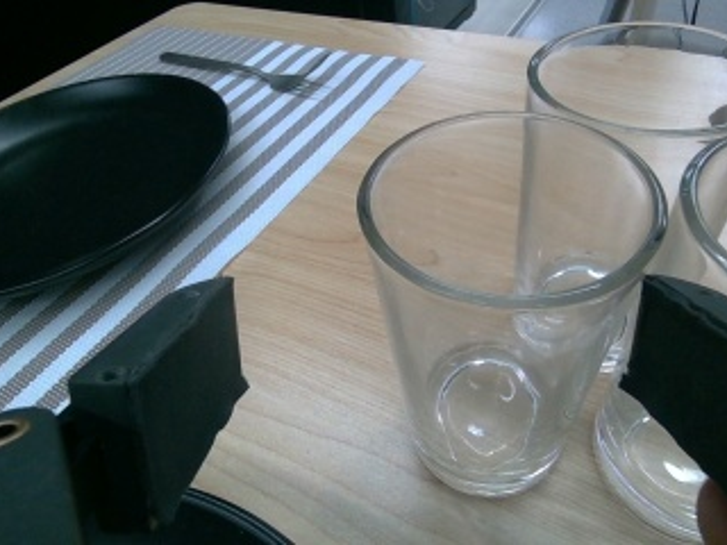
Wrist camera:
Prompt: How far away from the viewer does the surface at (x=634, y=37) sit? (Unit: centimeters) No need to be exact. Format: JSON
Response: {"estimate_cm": 14}

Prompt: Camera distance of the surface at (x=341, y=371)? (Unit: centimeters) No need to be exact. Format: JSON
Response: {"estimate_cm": 21}

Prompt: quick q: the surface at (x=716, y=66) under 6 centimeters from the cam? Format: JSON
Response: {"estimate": false}

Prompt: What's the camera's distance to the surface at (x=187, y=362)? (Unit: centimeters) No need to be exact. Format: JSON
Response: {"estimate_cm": 8}

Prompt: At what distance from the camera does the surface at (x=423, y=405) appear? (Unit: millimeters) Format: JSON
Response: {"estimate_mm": 132}

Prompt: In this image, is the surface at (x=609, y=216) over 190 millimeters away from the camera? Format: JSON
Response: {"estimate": false}

